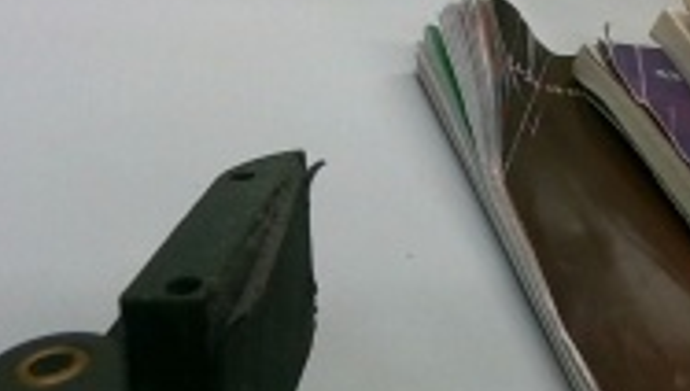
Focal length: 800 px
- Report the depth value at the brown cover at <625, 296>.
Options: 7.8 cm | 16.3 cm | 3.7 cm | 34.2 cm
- 16.3 cm
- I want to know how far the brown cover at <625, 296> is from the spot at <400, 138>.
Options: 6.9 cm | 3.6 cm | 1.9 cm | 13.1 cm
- 6.9 cm
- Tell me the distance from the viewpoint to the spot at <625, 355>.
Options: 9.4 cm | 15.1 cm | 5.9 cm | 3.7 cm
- 15.1 cm
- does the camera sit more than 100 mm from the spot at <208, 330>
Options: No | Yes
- No
